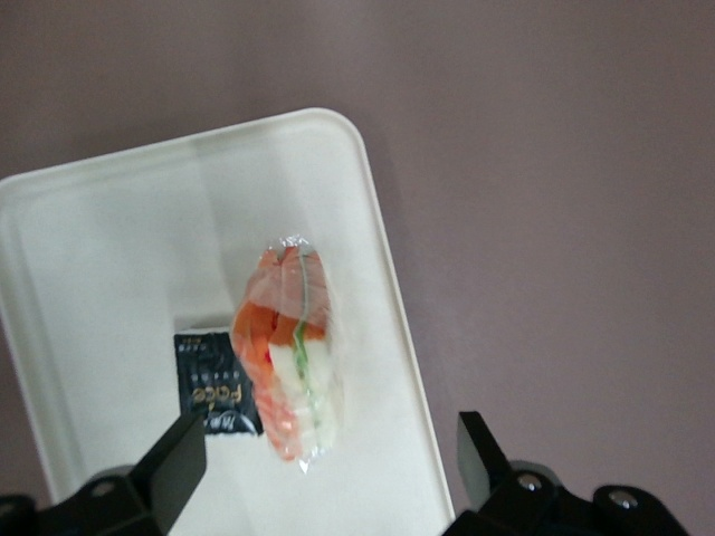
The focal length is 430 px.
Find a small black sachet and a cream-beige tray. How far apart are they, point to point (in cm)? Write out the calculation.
Small black sachet: pixel (211, 389), depth ≈ 27.9 cm
Cream-beige tray: pixel (113, 256), depth ≈ 29.8 cm
Gap across the image ≈ 11.5 cm
Depth gap = 29.8 - 27.9 = 1.9 cm
Total distance = √(gap across the image² + depth gap²) = √(11.5² + 1.9²) = 11.7 cm
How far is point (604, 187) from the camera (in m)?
0.325
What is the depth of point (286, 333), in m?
0.211
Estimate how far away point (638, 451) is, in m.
0.332
